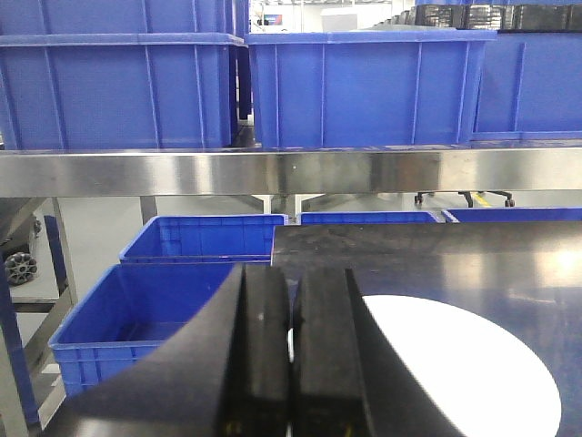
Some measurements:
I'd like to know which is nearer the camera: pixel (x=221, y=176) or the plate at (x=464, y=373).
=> The plate at (x=464, y=373) is nearer.
